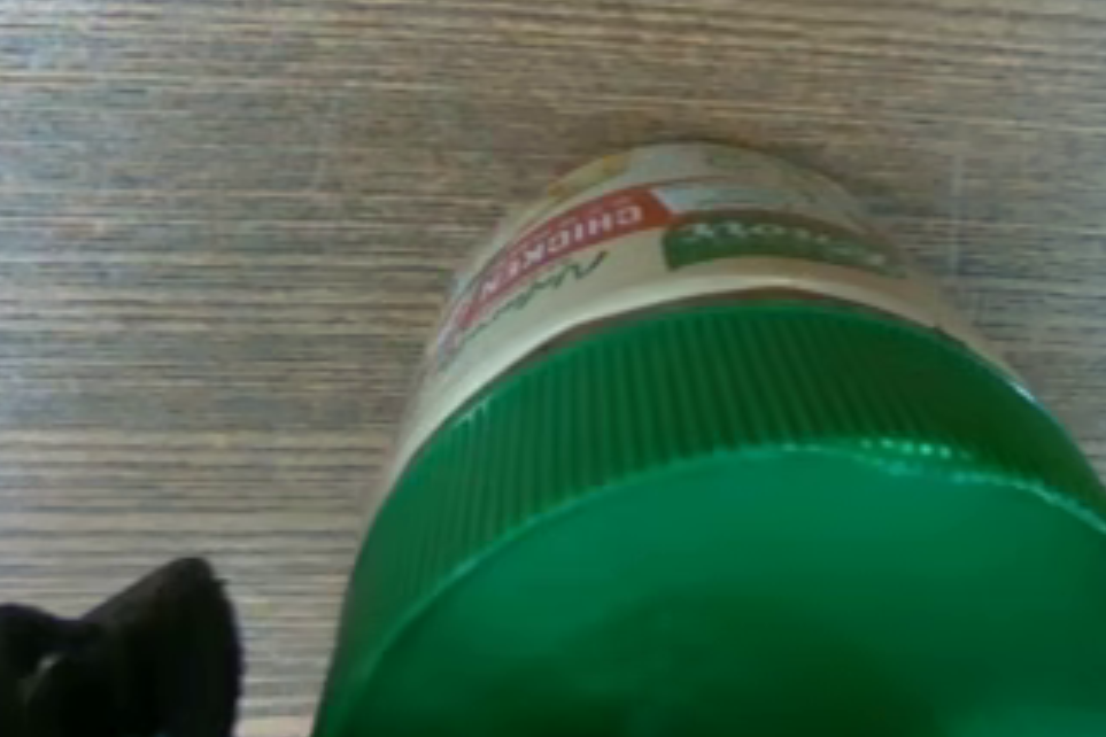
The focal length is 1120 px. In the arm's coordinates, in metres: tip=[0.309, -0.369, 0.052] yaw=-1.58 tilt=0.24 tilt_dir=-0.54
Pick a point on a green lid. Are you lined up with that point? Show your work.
Green lid: at (770, 604)
Where the gripper would land: (704, 621)
Gap right in the image ~ 0.002 m
Gap up in the image ~ 0.015 m
Image right, in the arm's axes = (cos(yaw), sin(yaw)) = (cos(-1.58), sin(-1.58)) = (-0.009, -1.000)
Image up, in the arm's axes = (-sin(yaw), cos(yaw)) = (1.000, -0.009)
Move = gap right * image right + gap up * image up = 0.002 * (-0.009, -1.000) + 0.015 * (1.000, -0.009) = (0.015, -0.002) m
New position = tip + move = (0.309, -0.369) + (0.015, -0.002) = (0.324, -0.371) m
Length of the move = sqrt(0.015**2 + (-0.002)**2) = 0.015 m
Lined up (within 0.02 m)? 0.015 < 0.02, so yes
